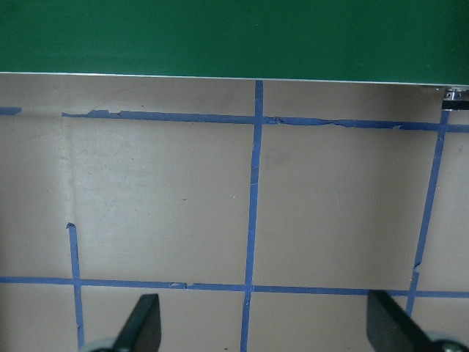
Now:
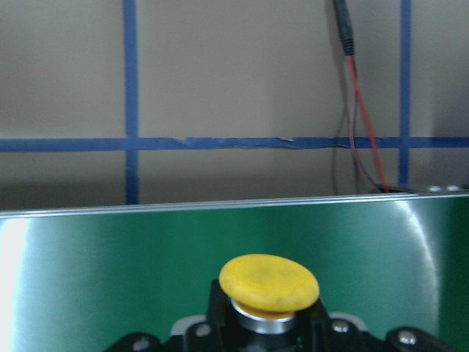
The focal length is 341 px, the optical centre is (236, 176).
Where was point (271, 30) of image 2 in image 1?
out of view
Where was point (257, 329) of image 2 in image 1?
out of view
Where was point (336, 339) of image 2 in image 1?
on the gripper
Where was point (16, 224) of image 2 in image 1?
out of view
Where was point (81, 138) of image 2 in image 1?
out of view
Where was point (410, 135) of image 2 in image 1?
out of view
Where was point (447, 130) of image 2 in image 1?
out of view
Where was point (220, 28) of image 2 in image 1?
out of view
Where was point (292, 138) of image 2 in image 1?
out of view
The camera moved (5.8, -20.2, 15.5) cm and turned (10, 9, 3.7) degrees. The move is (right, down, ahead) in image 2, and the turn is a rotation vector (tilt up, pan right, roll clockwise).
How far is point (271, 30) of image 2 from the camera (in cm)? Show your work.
In image 1: out of view, so can't triangulate
Depth ~ 28.9 cm
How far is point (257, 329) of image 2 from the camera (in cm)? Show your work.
In image 1: out of view, so can't triangulate
Depth ~ 12.6 cm
